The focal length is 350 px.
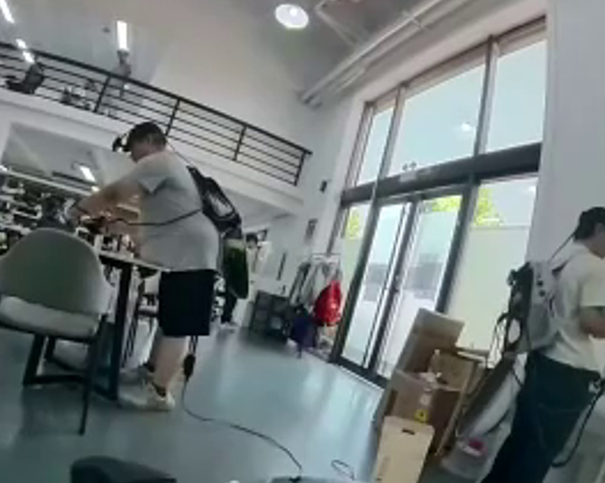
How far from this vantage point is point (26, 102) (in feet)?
15.29

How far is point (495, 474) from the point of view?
52.80 inches

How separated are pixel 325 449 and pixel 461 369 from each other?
3.702ft

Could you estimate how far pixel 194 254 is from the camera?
1.79 meters

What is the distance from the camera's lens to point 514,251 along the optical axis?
301.7 centimetres

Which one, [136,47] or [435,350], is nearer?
[435,350]

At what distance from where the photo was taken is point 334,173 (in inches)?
236.18

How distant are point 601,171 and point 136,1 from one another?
293.45 inches

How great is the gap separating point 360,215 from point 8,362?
482.1cm

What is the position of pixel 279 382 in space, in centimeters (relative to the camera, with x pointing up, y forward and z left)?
(-128.1, 296.2, 20.9)

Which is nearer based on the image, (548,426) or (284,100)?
(548,426)

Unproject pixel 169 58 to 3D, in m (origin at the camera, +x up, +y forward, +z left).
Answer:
(3.462, 6.045, 2.407)

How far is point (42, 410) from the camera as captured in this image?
1192 mm

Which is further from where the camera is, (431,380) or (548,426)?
(431,380)

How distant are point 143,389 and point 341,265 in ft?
13.14

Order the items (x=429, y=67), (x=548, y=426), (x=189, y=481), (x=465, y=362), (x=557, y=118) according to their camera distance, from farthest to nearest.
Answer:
(x=429, y=67) > (x=557, y=118) > (x=465, y=362) > (x=548, y=426) > (x=189, y=481)

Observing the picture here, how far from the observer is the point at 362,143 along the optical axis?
20.162 ft

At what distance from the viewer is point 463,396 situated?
2067 mm

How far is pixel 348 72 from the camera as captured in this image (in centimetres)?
595.9

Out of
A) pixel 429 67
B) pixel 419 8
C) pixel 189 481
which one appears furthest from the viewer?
pixel 429 67

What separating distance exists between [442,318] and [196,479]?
6.741 ft

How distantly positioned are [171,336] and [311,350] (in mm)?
3455

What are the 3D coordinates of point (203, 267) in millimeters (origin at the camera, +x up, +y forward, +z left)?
(-133, 1811, 528)
